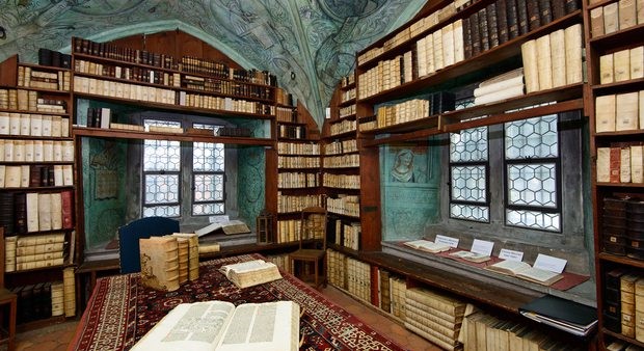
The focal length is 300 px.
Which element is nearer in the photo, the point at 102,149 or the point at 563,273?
the point at 563,273

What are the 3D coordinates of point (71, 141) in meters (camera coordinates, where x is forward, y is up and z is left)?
(3.73, 0.42, 3.14)

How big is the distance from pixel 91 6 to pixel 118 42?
24.9 inches

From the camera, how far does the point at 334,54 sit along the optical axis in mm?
4637

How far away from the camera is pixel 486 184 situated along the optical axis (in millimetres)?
3697

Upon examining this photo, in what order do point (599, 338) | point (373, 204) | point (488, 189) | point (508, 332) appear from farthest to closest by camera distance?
point (373, 204), point (488, 189), point (508, 332), point (599, 338)

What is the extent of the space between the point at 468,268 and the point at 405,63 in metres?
2.32

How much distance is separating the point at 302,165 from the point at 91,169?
3.07 m

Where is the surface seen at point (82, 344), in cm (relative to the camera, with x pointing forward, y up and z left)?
(130, -74, 105)

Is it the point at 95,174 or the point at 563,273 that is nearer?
the point at 563,273

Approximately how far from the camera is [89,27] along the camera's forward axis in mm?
4156

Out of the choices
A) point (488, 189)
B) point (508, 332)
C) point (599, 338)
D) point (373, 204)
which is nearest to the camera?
point (599, 338)

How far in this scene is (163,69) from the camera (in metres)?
4.20

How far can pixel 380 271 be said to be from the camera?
393 cm

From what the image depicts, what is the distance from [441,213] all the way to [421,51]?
2228 millimetres

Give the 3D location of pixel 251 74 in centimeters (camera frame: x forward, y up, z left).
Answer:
(504, 171, 119)

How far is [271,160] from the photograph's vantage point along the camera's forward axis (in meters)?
5.13

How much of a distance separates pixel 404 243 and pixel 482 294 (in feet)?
4.78

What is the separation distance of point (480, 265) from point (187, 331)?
9.52ft

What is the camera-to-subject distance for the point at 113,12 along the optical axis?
4148mm

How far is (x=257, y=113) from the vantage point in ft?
16.2

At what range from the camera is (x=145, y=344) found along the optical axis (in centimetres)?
112

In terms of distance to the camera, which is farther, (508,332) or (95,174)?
(95,174)
